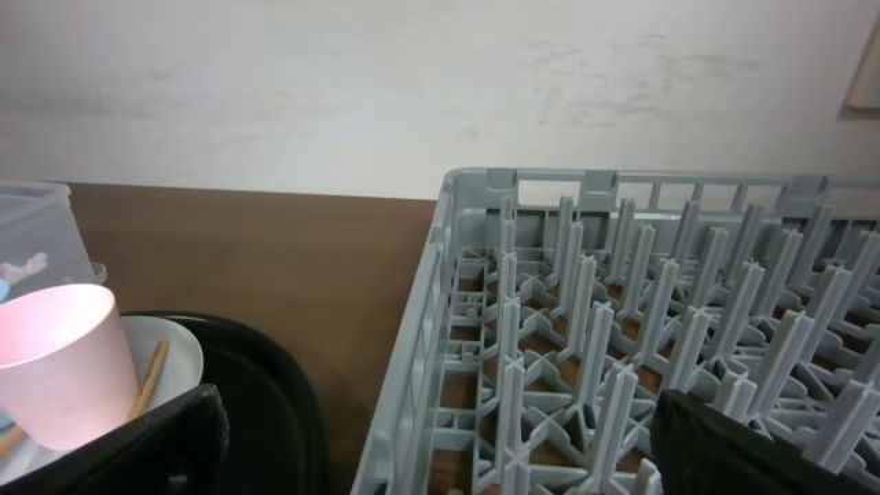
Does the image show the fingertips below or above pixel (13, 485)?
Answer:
above
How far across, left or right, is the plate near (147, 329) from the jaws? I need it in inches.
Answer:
left by 9.4
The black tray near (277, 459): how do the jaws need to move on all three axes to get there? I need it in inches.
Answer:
left by 4.0, down by 6.6, forward by 4.9
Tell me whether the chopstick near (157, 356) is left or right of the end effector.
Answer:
left
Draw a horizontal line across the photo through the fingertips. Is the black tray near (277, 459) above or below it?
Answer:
below
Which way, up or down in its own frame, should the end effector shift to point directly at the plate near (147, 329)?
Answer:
down
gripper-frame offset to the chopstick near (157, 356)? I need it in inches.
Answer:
left by 8.4, down by 5.8, forward by 7.8
